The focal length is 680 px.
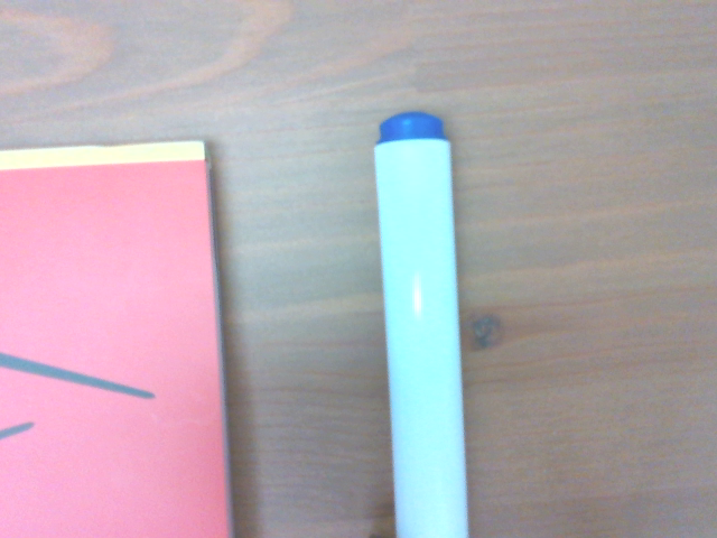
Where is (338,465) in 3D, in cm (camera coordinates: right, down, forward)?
(-0.4, 4.3, 14.6)

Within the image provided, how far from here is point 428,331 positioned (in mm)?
129

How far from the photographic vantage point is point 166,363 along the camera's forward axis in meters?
0.136

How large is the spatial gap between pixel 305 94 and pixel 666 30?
0.077m

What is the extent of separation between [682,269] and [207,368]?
102 mm

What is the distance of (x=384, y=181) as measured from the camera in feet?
0.431

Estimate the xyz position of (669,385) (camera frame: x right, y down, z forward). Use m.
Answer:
(0.067, 0.026, 0.148)

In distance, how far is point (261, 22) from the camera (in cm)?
14.1

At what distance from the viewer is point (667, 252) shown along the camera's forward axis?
0.146 meters

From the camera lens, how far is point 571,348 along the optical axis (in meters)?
0.146

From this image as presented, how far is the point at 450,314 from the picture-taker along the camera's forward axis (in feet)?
0.431

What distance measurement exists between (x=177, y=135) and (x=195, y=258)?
0.027 metres

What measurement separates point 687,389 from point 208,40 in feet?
0.411

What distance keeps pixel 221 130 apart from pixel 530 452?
0.311ft

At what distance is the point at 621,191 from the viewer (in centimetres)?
14.5

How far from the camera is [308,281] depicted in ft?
0.472

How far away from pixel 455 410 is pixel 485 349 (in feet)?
0.061

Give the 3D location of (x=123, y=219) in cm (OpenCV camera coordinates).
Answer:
(-4.6, -0.9, 13.4)
